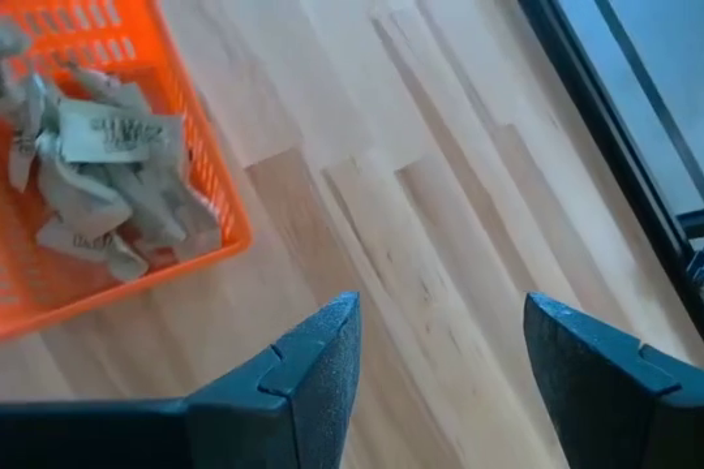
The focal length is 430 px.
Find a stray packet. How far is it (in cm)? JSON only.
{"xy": [110, 134], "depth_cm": 21.8}
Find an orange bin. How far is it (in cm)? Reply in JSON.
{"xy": [107, 34], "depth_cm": 23.0}
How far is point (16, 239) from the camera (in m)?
0.214
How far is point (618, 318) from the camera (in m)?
0.349
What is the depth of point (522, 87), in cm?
35.7
